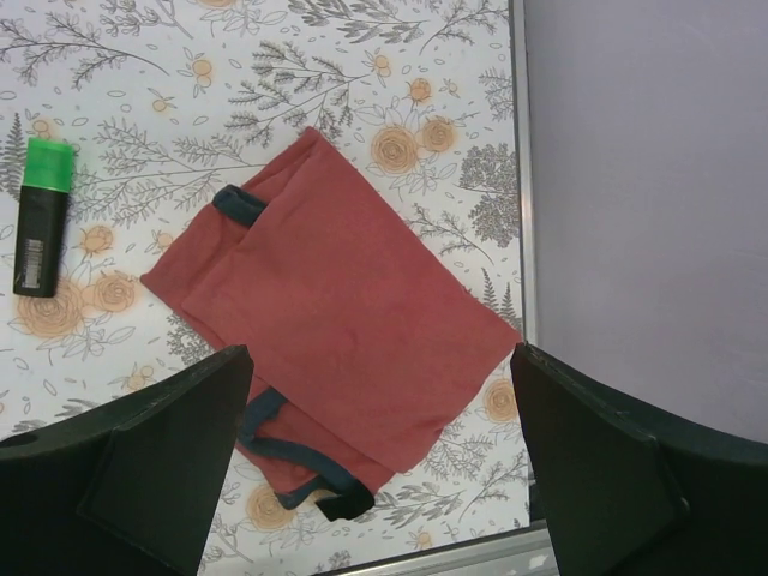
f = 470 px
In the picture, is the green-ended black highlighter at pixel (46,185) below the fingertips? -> no
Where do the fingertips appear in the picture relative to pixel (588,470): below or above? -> above
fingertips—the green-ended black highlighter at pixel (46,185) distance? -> approx 28.8 cm
